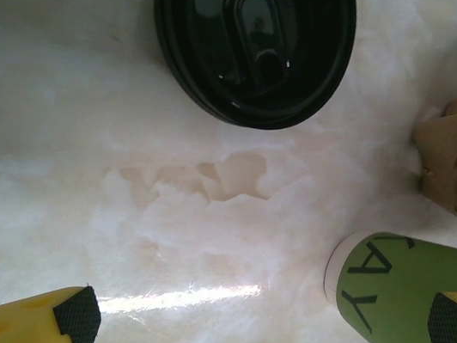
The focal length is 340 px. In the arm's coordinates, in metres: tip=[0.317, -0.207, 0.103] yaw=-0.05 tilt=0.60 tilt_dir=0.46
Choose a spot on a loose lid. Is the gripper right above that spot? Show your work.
Loose lid: at (253, 43)
Where the gripper would land: (172, 224)
Gap right in the image ≈ 0.033 m
Gap up in the image ≈ 0.085 m
Image right, in the arm's axes = (cos(yaw), sin(yaw)) = (cos(-0.05), sin(-0.05)) = (0.999, -0.050)
Image up, in the arm's axes = (-sin(yaw), cos(yaw)) = (0.050, 0.999)
Move = gap right * image right + gap up * image up = 0.033 * (0.999, -0.050) + 0.085 * (0.050, 0.999) = (0.037, 0.083) m
Goal = tip + move = (0.317, -0.207) + (0.037, 0.083) = (0.354, -0.124) m
Length of the move = sqrt(0.037^2 + 0.083^2) = 0.091 m
Lined up (within 0.02 m)? 0.091 >= 0.02, so no
